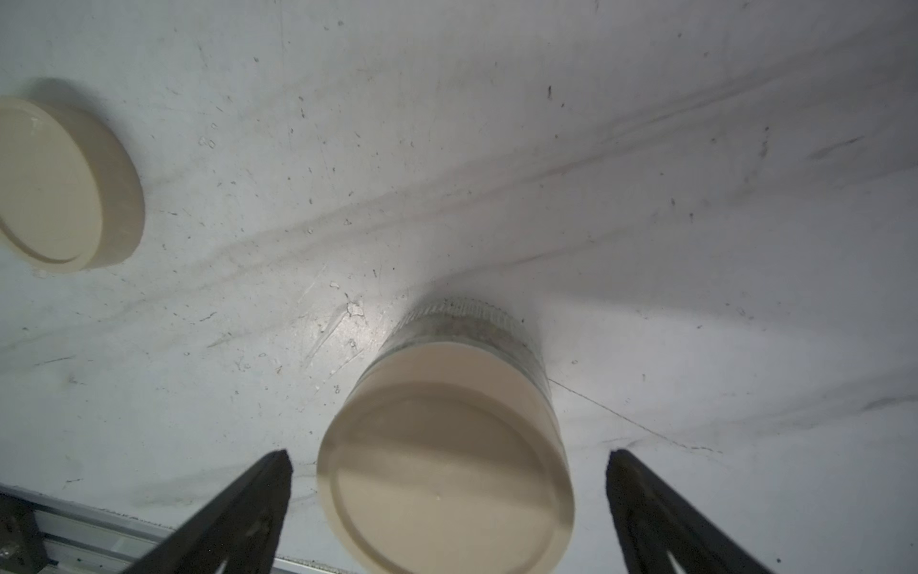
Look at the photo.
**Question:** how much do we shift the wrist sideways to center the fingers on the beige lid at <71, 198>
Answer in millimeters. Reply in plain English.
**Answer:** Probably 184 millimetres to the left.

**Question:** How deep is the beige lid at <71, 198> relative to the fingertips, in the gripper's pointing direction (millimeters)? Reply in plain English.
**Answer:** Roughly 94 millimetres.

